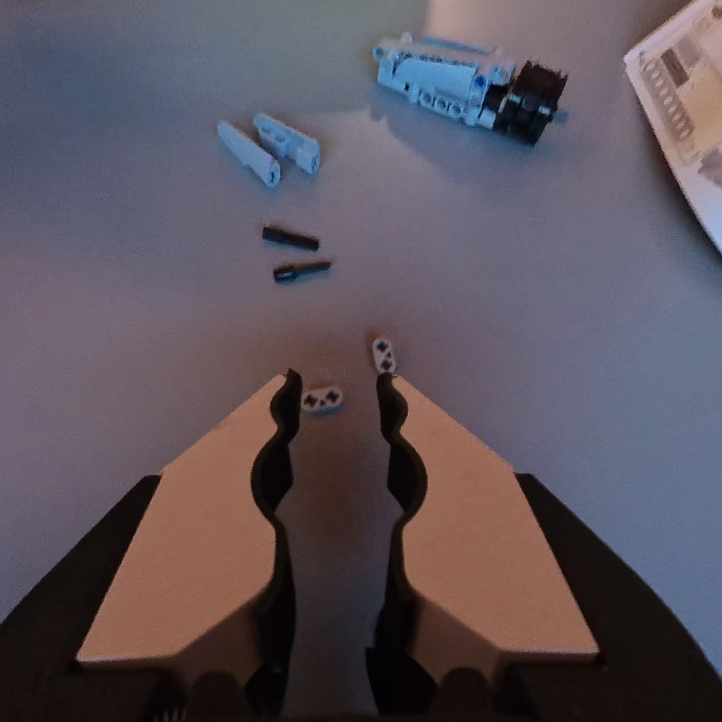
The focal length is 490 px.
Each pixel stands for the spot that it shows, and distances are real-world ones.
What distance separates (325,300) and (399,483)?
111 mm

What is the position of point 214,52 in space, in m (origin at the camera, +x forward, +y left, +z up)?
(0.269, 0.076, 0.155)

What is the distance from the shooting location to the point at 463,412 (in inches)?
7.25

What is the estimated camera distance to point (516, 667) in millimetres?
59

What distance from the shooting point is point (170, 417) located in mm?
169

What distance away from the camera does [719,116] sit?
0.801ft

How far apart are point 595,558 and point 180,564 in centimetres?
6.5

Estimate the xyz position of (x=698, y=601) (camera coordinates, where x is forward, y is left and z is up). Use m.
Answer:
(0.159, -0.114, -0.083)

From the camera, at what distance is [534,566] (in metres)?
0.073

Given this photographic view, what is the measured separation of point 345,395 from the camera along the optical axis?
0.182 metres

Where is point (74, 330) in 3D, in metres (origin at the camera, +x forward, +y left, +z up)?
(0.181, 0.107, 0.010)

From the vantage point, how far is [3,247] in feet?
0.640

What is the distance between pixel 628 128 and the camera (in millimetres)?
279

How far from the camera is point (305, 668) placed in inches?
5.31
